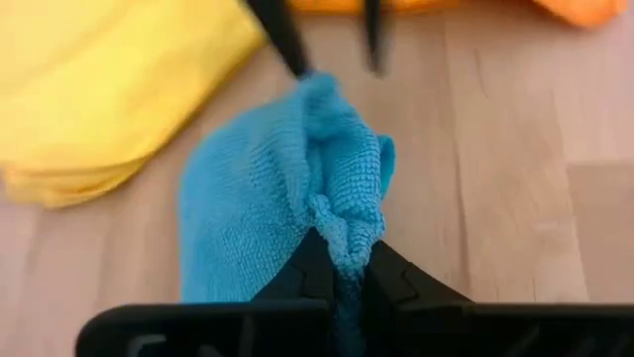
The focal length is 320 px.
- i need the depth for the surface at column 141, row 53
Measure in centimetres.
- 19.2 centimetres.
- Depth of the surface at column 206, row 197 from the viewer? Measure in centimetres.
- 13.1 centimetres.
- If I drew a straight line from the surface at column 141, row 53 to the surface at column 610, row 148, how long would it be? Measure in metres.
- 0.253 metres.
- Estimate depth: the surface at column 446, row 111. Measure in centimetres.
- 16.3 centimetres.
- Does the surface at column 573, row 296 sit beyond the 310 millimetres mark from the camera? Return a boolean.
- False
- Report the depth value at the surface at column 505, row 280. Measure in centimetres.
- 14.3 centimetres.
